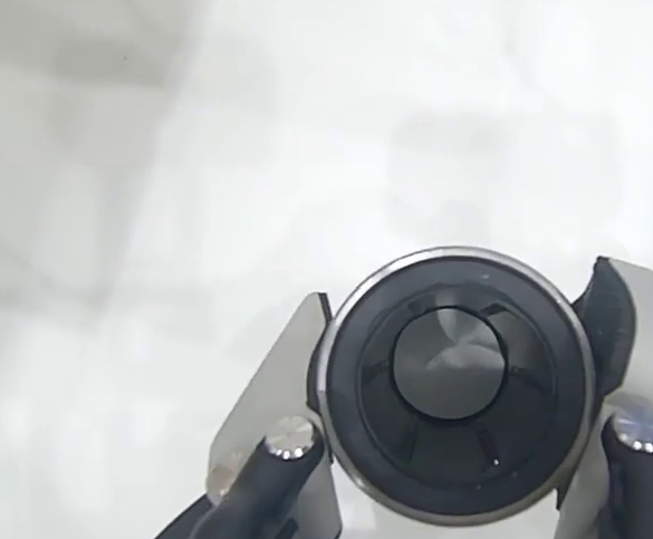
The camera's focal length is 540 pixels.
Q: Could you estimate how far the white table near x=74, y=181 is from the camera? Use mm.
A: approximately 196mm
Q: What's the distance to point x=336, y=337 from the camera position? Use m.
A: approximately 0.096m
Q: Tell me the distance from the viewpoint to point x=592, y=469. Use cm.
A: approximately 7.7cm
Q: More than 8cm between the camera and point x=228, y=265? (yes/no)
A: yes
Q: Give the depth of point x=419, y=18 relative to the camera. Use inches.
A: approximately 7.1in
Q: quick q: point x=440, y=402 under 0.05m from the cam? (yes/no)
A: no
